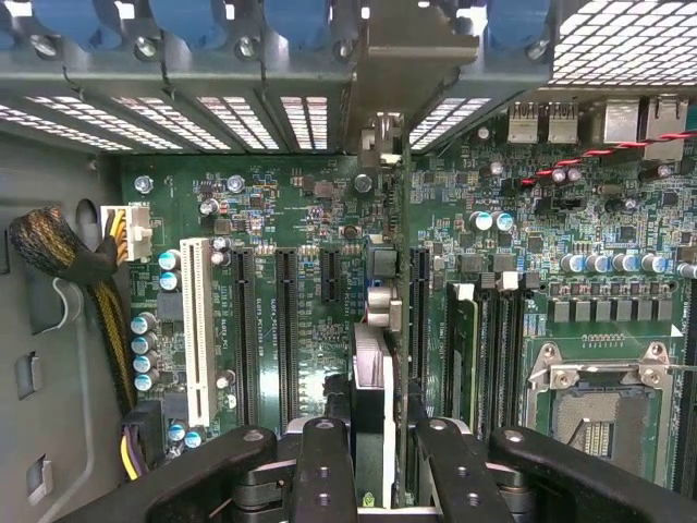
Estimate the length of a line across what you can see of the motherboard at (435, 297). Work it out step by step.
Real size ≈ 27.3 cm
Opposite edges: (130, 279), (688, 312)
Size in pixels = √((688 - 130)² + (312 - 279)²) = 559 px
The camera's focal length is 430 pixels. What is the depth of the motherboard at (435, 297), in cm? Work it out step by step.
Depth = focal length × real size / size in pixels = 430 × 27.3 / 559 = 21.0 cm
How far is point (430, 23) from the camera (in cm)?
7.8
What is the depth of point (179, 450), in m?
0.201
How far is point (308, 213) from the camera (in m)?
0.200
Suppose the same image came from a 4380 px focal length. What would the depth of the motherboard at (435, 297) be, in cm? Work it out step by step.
Depth = focal length × real size / size in pixels = 4380 × 27.3 / 559 = 213.9 cm
